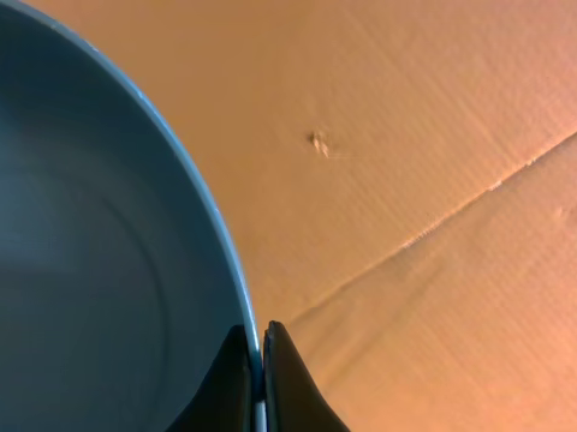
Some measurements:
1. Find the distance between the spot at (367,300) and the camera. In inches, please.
Approx. 13.6 in
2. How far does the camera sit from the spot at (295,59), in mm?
Approx. 304 mm
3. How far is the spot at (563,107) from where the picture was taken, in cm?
Approx. 29.1 cm
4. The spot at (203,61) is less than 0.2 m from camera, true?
No
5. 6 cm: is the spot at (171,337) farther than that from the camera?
Yes
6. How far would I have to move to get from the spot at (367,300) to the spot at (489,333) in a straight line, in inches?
Approx. 3.9 in
